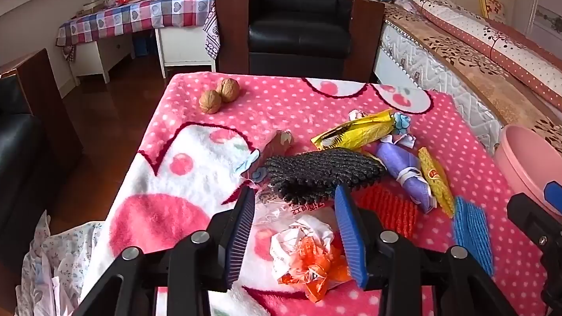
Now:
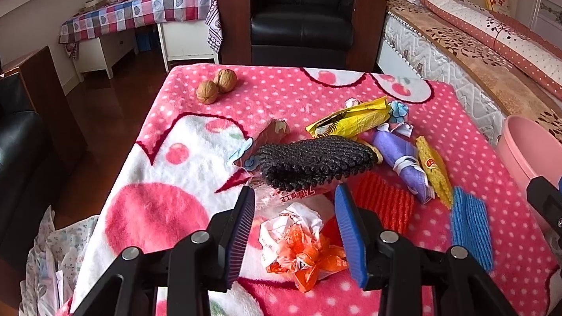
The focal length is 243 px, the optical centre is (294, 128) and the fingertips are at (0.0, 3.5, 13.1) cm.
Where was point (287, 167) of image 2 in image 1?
[300, 181]
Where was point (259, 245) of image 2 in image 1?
[269, 257]
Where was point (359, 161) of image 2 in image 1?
[369, 175]
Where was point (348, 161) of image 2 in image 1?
[359, 175]
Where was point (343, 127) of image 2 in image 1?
[348, 139]
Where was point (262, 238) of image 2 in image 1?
[273, 251]
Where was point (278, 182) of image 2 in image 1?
[291, 195]
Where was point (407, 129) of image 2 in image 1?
[410, 140]
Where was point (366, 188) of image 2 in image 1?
[371, 198]
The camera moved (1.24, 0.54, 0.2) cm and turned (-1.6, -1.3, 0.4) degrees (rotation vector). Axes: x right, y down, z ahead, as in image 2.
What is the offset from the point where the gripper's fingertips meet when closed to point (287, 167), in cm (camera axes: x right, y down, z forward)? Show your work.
Match in image 1: (300, 181)
Lens distortion: small
With the camera's turn undone = (300, 181) rotated by (1.6, 1.3, -0.4) degrees = (306, 174)
Disparity in x = 306 - 287 = 19 px
Pixels from centre = 306 - 294 = 12 px
Depth = (focal length × move right - pixels from centre × move ahead) / disparity = (243 × 1.24 - 12 × 0.2) / 19 = (301.32 - 2.4) / 19 = 298.92 / 19 = 15.7 cm
Right of the camera = (x - centre x) × depth / focal length = (287 - 294) × 15.7 / 243 = -0.5 cm
Down from the camera = (y - centre y) × depth / focal length = (167 - 128) × 15.7 / 243 = 2.5 cm
From the fingertips = (right, down, depth) - fingertips = (-0.5, 2.5, 15.7) - (0.0, 3.5, 13.1) = (-0.5, -1.0, 2.6) cm
Between the fingers? no
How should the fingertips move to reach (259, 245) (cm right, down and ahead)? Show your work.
Match in image 1: (269, 257)
Lens distortion: large, but it has little effect on this depth
With the camera's turn undone = (269, 257) rotated by (1.6, 1.3, -0.4) degrees = (276, 248)
Disparity in x = 276 - 259 = 17 px
Pixels from centre = 276 - 294 = -18 px
Depth = (focal length × move right - pixels from centre × move ahead) / disparity = (243 × 1.24 - (-18) × 0.2) / 17 = (301.32 - (-3.6)) / 17 = 304.92 / 17 = 17.9 cm
Right of the camera ≈ -2.8 cm
Down from the camera ≈ 9.4 cm
From the fingertips = (right, down, depth) - fingertips = (-2.8, 9.4, 17.9) - (0.0, 3.5, 13.1) = (-2.8, 5.9, 4.8) cm
Between the fingers? no
